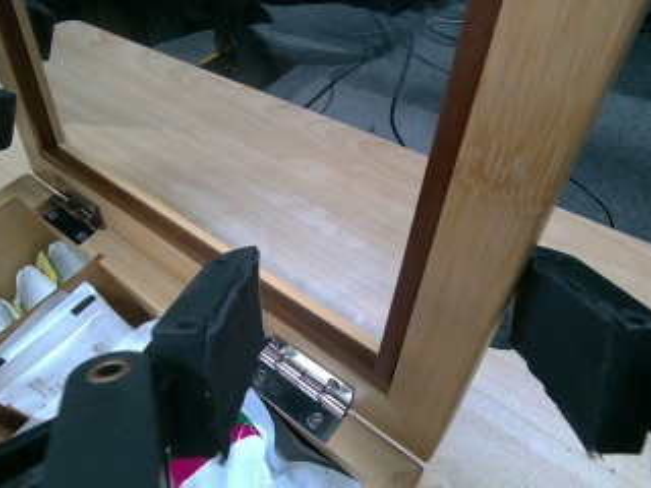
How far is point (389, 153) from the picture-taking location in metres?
0.32

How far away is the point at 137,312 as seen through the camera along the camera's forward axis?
197 millimetres

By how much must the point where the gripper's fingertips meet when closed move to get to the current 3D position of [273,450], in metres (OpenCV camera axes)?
(-0.031, 0.060, 0.031)

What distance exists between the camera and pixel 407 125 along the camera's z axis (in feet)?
4.43

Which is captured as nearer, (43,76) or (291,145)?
(43,76)

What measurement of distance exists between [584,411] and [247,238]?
23.4 centimetres

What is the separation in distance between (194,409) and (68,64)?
487 mm

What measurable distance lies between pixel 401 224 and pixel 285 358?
0.15 m

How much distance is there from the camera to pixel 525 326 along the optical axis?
86 mm

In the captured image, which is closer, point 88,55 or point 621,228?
point 88,55

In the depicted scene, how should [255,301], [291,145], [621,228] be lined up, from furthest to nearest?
[621,228]
[291,145]
[255,301]

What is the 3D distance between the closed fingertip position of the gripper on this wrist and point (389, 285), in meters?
0.14

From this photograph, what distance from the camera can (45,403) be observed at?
0.18m

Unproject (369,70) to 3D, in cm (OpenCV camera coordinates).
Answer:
(15.6, -61.3, 154.9)

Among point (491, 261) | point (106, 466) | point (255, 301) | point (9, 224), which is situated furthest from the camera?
point (9, 224)

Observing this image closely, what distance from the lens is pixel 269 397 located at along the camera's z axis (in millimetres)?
146

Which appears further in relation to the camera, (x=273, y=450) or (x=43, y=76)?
(x=43, y=76)

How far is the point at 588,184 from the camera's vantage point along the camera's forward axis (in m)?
1.13

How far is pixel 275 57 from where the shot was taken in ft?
5.19

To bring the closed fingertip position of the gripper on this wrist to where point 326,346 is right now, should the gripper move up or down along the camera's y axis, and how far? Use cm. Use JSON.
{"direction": "down", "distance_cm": 2.5}

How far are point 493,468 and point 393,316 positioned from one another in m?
0.12

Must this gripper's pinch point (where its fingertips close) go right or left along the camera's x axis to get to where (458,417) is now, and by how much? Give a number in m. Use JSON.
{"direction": "right", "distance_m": 0.047}

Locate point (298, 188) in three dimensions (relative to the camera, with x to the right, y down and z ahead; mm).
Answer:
(-18, -38, 305)

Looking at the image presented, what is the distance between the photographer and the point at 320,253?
27.0 centimetres

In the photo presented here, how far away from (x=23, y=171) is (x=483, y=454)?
0.37 m

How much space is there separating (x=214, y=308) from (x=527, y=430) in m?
0.18

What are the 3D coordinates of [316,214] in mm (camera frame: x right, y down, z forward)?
(-5, -19, 289)
